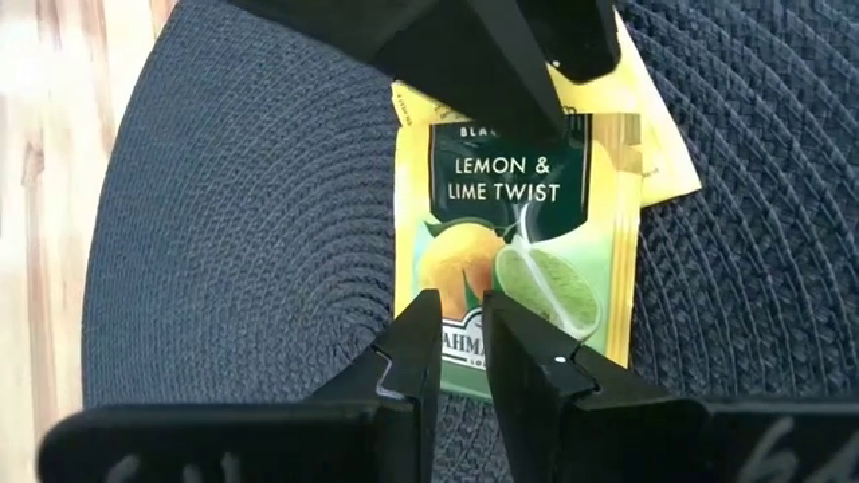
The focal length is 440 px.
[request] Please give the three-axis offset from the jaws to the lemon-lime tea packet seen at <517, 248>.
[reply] I'd say 1.1 centimetres to the right, 1.7 centimetres up and 0.1 centimetres forward.
